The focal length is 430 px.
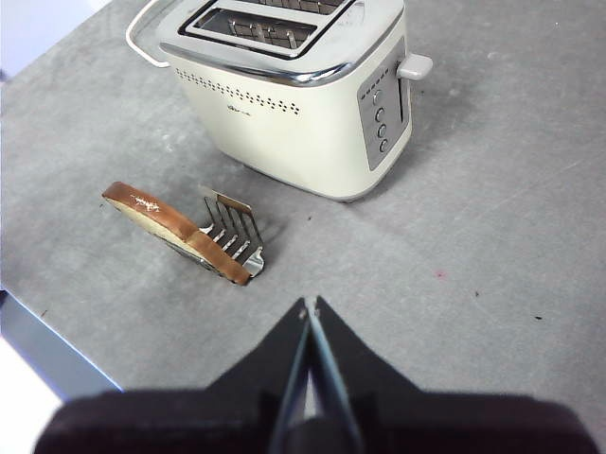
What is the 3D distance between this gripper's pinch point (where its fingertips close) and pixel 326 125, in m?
0.287

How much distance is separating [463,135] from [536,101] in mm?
97

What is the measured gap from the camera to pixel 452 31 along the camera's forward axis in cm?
62.8

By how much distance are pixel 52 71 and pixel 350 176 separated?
2.364 feet

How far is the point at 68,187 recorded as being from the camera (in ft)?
2.038

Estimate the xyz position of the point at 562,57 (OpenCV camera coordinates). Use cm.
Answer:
(32.2, -21.5, 54.7)

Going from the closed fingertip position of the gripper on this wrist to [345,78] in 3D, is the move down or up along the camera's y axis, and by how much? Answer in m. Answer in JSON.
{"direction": "up", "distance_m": 0.151}

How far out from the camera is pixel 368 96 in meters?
0.384

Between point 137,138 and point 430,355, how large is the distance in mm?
523

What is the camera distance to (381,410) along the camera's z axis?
0.055m

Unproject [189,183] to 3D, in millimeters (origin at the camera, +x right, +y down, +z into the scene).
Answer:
(-161, -57, 572)

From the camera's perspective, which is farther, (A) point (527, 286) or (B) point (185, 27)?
(B) point (185, 27)

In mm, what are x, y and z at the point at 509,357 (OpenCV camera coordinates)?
(167, 111, 360)

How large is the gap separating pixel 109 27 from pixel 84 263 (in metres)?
0.602

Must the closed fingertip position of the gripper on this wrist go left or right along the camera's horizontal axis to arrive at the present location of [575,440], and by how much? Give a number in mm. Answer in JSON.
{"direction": "right", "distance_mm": 32}

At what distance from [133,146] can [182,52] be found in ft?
0.877

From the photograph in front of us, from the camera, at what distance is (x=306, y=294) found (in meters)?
0.436

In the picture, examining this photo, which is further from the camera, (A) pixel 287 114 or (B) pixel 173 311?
(B) pixel 173 311

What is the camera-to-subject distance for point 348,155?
417mm

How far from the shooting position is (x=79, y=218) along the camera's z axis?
1.903ft

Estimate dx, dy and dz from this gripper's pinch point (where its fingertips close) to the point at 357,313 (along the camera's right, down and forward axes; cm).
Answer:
(4.4, 5.6, 28.9)

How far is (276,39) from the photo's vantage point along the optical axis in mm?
410

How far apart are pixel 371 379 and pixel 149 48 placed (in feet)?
2.837

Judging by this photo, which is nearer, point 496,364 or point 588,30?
point 496,364

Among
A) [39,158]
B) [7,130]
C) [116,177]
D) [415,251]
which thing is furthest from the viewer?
[7,130]

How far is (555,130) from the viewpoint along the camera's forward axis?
0.483m

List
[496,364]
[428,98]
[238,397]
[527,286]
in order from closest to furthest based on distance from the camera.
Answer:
[238,397], [496,364], [527,286], [428,98]
